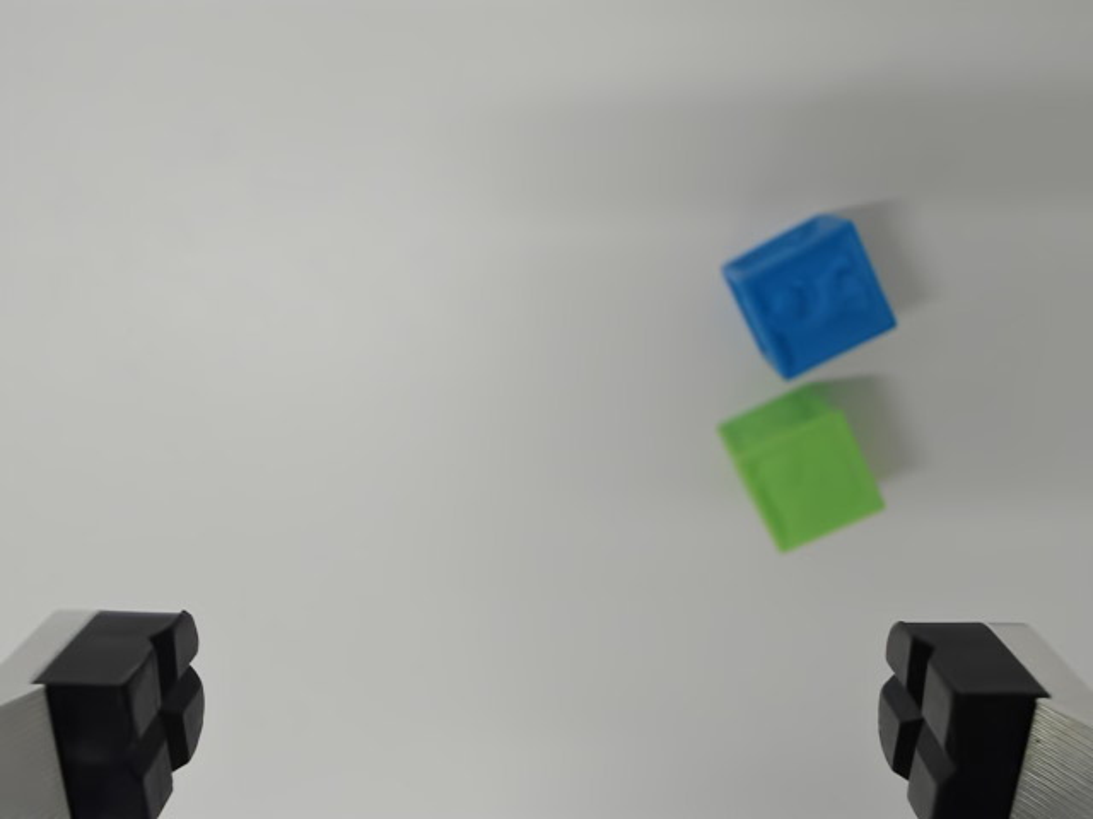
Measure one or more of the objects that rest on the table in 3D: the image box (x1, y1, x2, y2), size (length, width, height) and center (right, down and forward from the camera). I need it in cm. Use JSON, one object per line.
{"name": "blue cube", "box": [724, 215, 897, 379], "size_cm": [5.8, 5.7, 4.9], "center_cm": [12.0, -5.5, 41.0]}
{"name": "green cube", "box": [719, 386, 883, 551], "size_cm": [6.2, 5.4, 5.0], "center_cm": [12.4, 2.5, 43.0]}

